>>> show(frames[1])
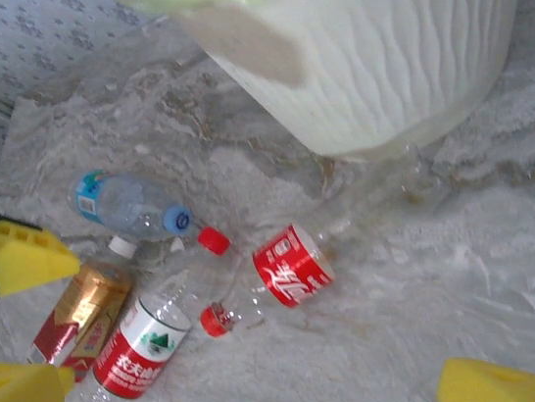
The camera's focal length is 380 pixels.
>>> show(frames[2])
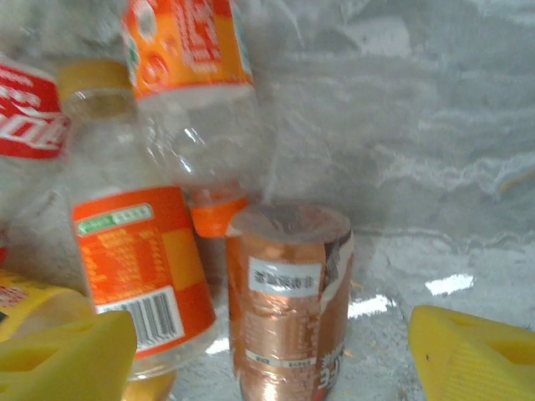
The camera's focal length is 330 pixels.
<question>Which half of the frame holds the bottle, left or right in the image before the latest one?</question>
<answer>left</answer>
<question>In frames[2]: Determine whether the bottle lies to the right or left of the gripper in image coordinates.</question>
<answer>left</answer>
